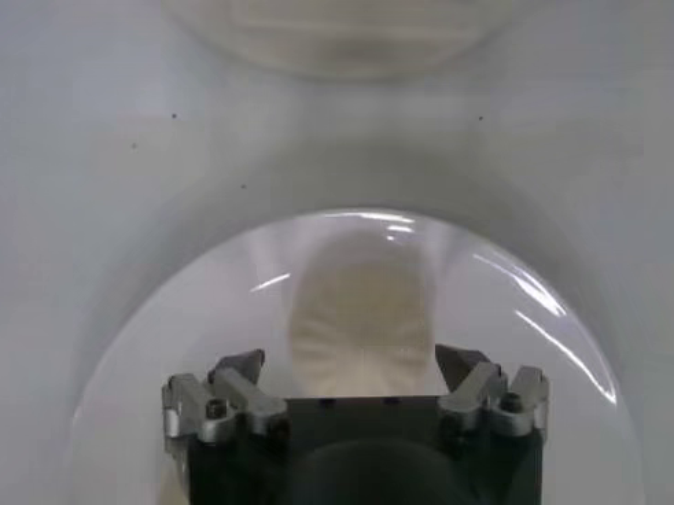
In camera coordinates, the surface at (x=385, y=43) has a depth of 287 mm.
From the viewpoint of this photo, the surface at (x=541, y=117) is 291 mm away.
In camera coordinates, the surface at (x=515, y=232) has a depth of 284 mm.
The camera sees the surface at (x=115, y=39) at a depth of 281 mm.
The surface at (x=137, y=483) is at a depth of 245 mm.
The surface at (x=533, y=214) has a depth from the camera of 286 mm.
